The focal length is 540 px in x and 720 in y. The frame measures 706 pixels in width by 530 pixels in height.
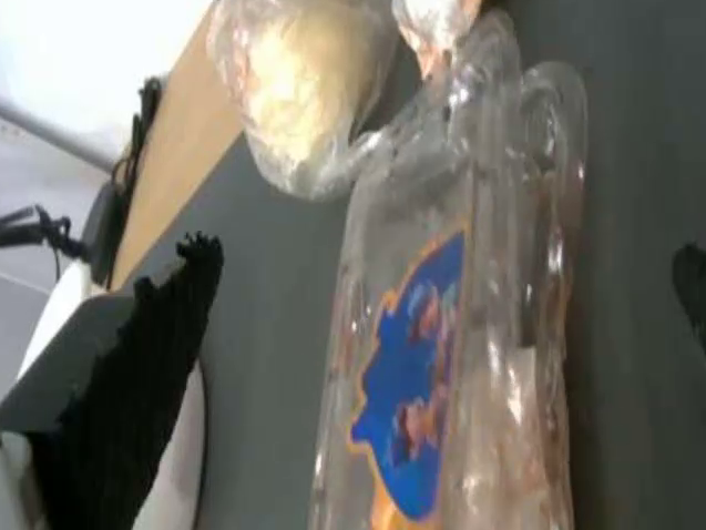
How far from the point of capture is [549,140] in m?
0.19

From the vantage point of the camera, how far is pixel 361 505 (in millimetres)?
165

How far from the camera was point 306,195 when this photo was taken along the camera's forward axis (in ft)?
0.99

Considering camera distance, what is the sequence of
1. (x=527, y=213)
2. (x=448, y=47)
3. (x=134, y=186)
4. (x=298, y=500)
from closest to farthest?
(x=527, y=213) → (x=448, y=47) → (x=298, y=500) → (x=134, y=186)

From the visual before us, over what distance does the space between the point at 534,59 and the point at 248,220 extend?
0.24 m

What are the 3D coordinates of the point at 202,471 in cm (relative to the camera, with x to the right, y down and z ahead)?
(-9.5, 9.9, 35.4)

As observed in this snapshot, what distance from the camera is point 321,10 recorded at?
273 mm

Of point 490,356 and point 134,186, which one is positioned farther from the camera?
point 134,186

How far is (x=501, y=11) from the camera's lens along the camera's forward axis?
0.773 ft

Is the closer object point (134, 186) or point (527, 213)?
point (527, 213)

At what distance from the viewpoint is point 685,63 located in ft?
0.53

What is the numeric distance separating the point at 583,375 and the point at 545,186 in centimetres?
5.2

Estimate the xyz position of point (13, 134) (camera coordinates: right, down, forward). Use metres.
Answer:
(-0.530, -0.154, 0.895)

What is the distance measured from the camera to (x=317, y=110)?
27.9cm

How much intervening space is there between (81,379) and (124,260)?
66.9 cm

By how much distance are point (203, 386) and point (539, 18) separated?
28.7cm

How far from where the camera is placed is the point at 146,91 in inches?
32.15

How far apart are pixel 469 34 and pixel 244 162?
0.27 m

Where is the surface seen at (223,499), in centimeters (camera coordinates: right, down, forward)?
(-7.5, 10.3, 32.4)

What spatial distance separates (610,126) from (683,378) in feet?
0.23

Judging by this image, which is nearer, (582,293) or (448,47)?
(582,293)

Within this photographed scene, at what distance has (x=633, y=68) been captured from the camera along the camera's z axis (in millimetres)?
177

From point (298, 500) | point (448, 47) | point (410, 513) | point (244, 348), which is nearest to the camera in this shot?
point (410, 513)
